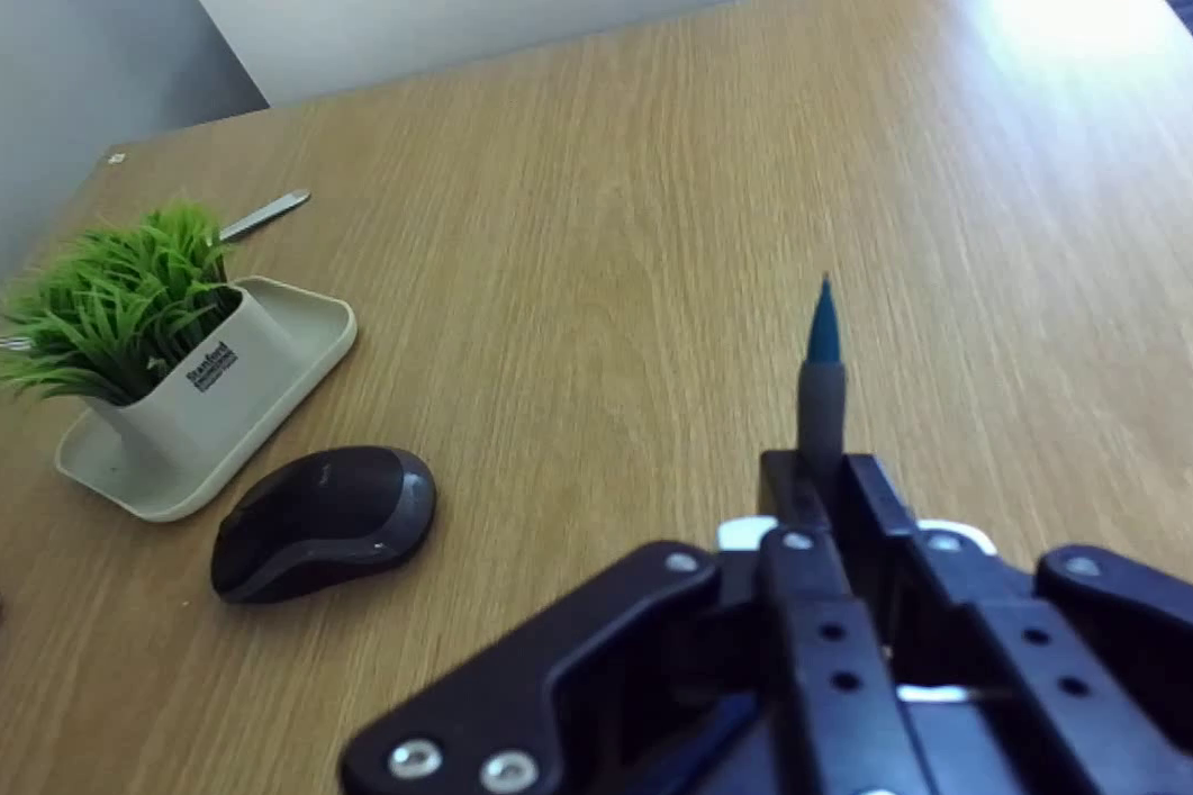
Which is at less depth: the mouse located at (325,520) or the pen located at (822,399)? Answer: The pen
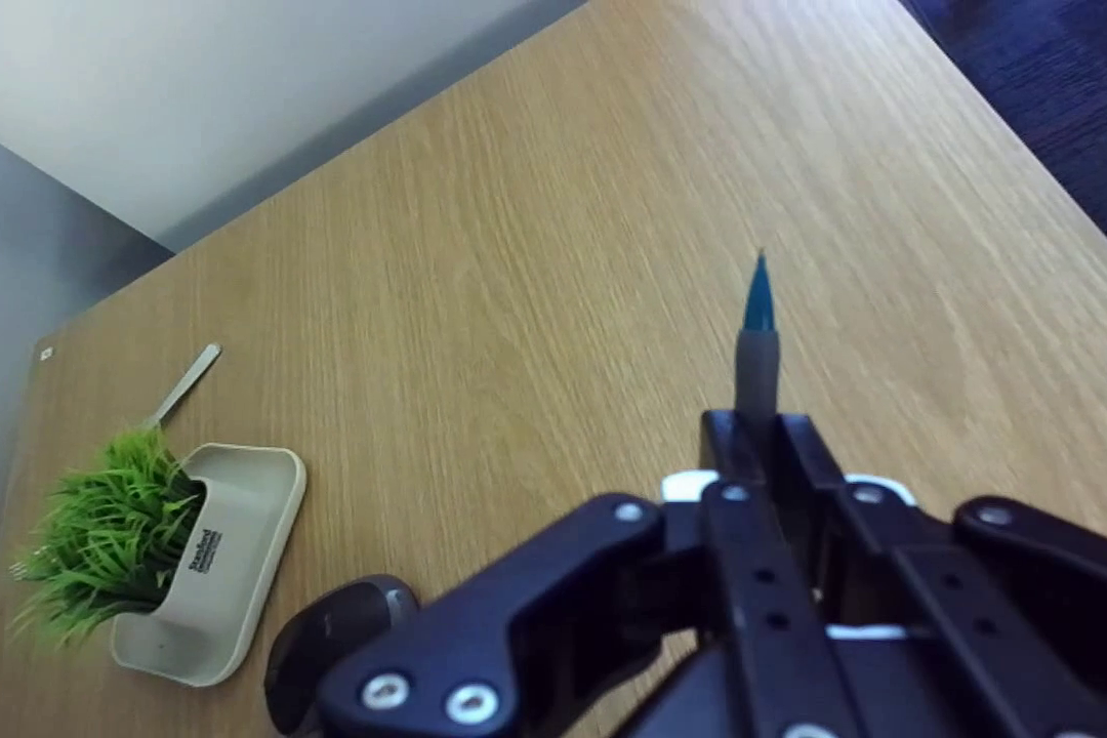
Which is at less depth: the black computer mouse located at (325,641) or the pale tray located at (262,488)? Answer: The black computer mouse
